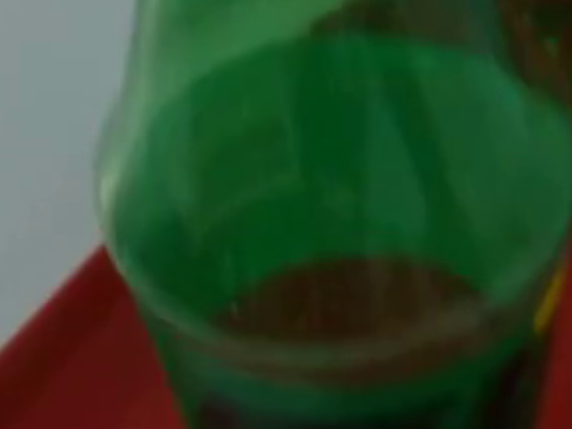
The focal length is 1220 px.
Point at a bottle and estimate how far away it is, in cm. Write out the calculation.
Pixel: (342, 157)
Edges: (103, 231), (570, 231)
Span in pixels = 570 - 103 = 467 px
Physical span ≈ 5.9 cm
Depth = focal length × physical span / span in pixels = 1220 × 5.9 / 467 = 15.4 cm
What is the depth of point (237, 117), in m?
0.141
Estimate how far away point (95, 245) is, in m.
0.367
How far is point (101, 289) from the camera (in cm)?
34.8
